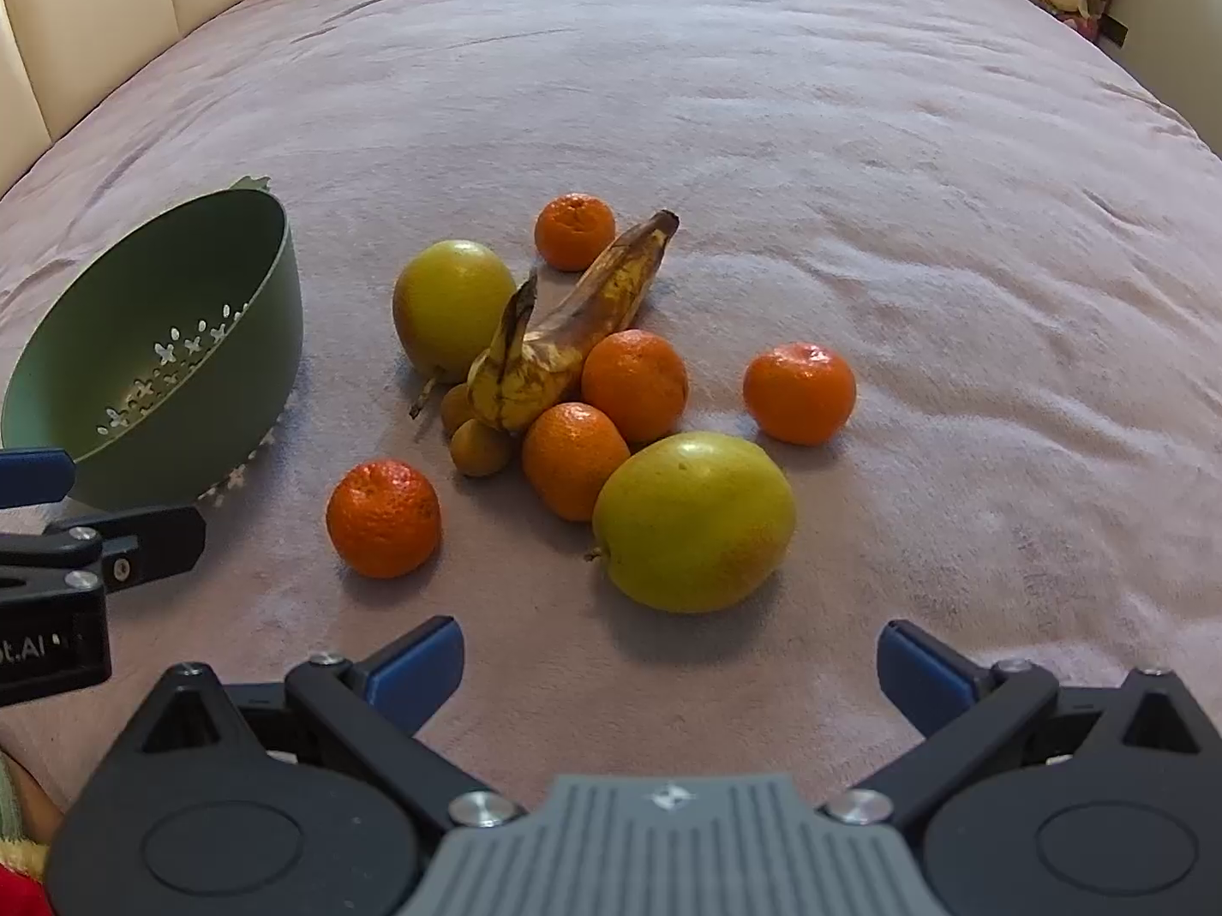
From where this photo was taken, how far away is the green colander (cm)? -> around 31.1 cm
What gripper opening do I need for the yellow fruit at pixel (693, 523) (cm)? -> around 6.9 cm
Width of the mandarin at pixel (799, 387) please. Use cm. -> around 4.9 cm
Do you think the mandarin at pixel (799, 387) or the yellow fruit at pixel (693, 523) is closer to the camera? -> the yellow fruit
